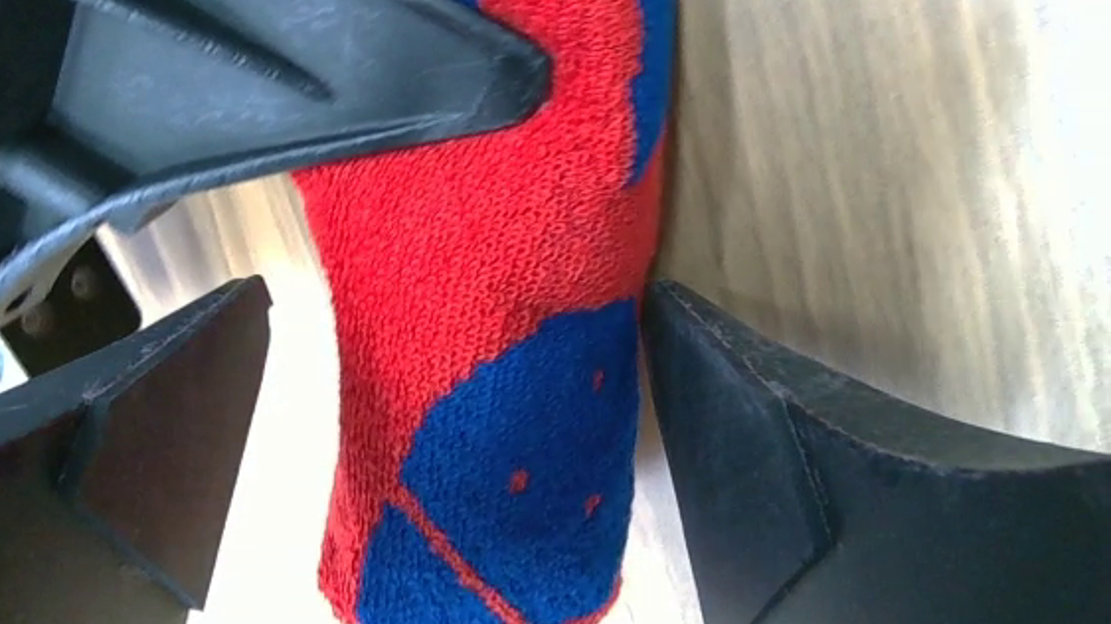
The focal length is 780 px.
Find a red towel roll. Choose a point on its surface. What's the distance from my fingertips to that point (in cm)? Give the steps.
Where the fingertips would meet: at (453, 292), depth ≈ 14.9 cm
Red towel roll: at (489, 397), depth ≈ 12.1 cm
Ahead = object depth − fingertip depth = 12.1 − 14.9 = -2.8 cm
Right of the fingertips ≈ 0.7 cm
Down from the fingertips ≈ 1.3 cm
Straight-line distance = √(ahead² + right² + down²) = √((-2.8)² + 0.7² + 1.3²) = 3.2 cm
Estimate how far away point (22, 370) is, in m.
0.182
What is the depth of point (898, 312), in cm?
13.1
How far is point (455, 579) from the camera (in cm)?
12.3
